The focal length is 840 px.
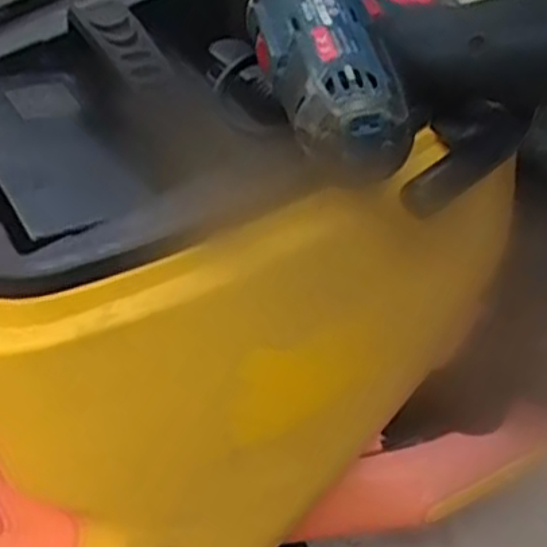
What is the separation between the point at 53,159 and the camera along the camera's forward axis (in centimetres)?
45.2

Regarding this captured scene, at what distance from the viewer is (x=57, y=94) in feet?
1.641

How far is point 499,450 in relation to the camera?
706 mm

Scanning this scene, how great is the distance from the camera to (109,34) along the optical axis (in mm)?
461

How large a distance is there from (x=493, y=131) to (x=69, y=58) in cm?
26.0

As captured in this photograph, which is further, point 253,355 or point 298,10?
point 253,355

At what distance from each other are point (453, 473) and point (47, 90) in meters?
0.438

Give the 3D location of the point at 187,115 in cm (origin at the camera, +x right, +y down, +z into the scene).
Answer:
(-4.4, -8.2, 44.4)

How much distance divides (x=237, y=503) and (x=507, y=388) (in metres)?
0.273

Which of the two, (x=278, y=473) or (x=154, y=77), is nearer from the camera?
(x=154, y=77)

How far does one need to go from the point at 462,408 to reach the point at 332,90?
441mm

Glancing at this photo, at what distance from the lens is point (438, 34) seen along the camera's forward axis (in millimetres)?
385

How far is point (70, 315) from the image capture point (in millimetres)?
382

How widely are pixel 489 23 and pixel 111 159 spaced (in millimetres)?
214

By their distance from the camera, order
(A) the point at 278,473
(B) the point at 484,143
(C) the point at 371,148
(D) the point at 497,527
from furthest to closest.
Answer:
(D) the point at 497,527 → (A) the point at 278,473 → (B) the point at 484,143 → (C) the point at 371,148

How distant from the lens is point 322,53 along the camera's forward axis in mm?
360

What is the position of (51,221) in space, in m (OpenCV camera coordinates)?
(-0.104, -0.024, 0.411)

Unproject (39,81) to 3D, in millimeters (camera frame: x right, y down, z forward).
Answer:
(-135, -111, 508)

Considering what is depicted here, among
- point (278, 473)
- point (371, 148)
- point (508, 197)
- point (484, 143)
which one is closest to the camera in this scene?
point (371, 148)

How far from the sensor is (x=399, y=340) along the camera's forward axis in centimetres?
54.7

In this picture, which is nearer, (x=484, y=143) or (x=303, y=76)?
(x=303, y=76)

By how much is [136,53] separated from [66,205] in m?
0.094

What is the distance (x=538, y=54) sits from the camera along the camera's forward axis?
38.5 centimetres
